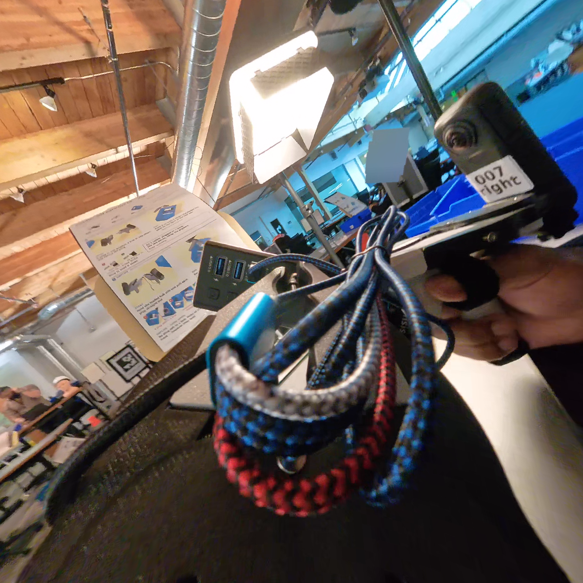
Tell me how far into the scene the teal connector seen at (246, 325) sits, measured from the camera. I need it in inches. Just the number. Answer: 2.4
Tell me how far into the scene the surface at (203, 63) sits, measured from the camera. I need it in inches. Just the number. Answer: 79.9
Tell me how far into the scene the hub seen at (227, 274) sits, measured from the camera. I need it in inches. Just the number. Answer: 6.7
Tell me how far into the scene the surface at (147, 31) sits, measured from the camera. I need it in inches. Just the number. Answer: 79.6
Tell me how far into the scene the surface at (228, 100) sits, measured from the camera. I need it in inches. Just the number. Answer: 120.6
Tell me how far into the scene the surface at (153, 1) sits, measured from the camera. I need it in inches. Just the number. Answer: 81.2
